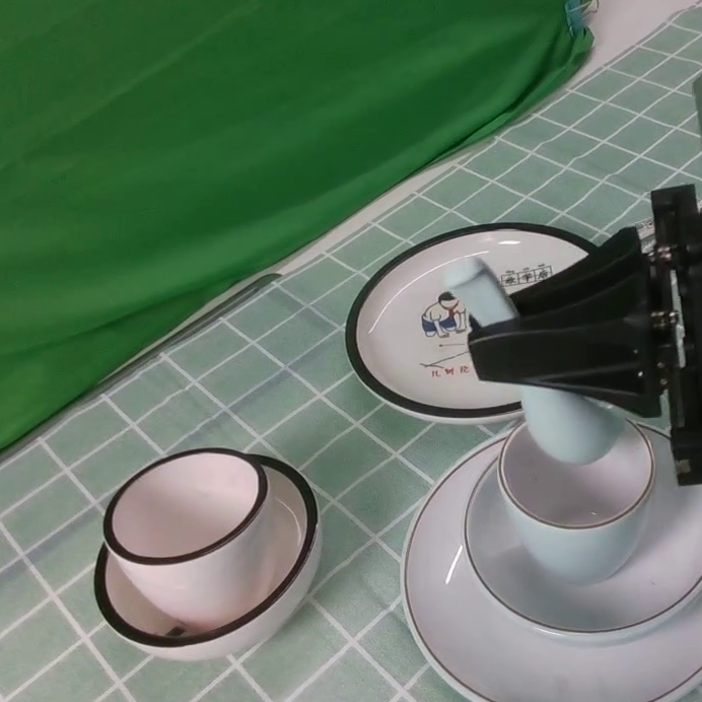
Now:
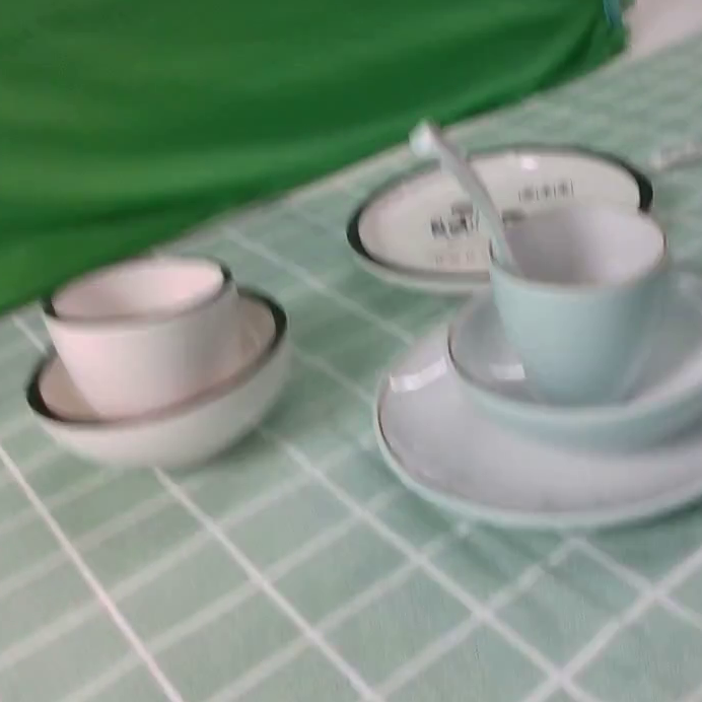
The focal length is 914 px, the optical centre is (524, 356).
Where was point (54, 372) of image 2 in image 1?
[116, 572]
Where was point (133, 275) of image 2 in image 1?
[174, 470]
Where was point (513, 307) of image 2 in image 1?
[525, 534]
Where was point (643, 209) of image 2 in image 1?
hidden
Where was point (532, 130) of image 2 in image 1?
[504, 176]
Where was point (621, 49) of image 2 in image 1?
[585, 56]
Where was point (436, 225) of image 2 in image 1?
[427, 323]
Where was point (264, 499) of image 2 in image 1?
[314, 673]
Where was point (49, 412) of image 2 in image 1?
[123, 627]
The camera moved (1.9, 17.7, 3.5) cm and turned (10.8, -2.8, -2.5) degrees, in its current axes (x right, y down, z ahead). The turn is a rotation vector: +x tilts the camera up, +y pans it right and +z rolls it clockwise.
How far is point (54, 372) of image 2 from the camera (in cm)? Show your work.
Same point in image 1: (116, 572)
Lens distortion: small
Without the rotation = (116, 572) rotated by (-10.8, 2.8, 2.5) degrees = (132, 739)
Disparity in y = 739 − 372 = 367 px
Pixels from centre = 739 − 356 = 383 px
Depth = (focal length × move down − pixels from centre × move ahead) / disparity = (914 × 17.7 − 383 × 3.5) / 367 = (16177.8 − 1340.5) / 367 = 14837.3 / 367 = 40.4 cm
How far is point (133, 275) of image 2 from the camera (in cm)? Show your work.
Same point in image 1: (174, 470)
Lens distortion: small
Without the rotation = (174, 470) rotated by (-10.8, 2.8, 2.5) degrees = (203, 632)
Disparity in y = 632 − 275 = 357 px
Pixels from centre = 632 − 356 = 276 px
Depth = (focal length × move down − pixels from centre × move ahead) / disparity = (914 × 17.7 − 276 × 3.5) / 357 = (16177.8 − 966) / 357 = 15211.8 / 357 = 42.6 cm
